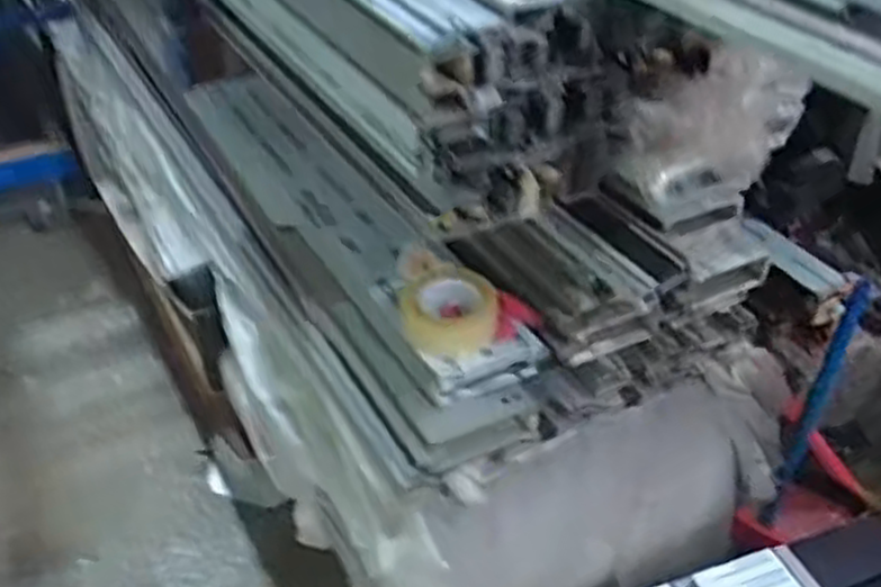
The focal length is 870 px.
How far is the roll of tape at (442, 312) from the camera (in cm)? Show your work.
Endpoints: (399, 312), (499, 312)
Physical size ≈ 12.7 cm
Size in the image = 499 − 399 = 100 px
Depth = focal length × physical size / size in the image = 870 × 12.7 / 100 = 110.5 cm
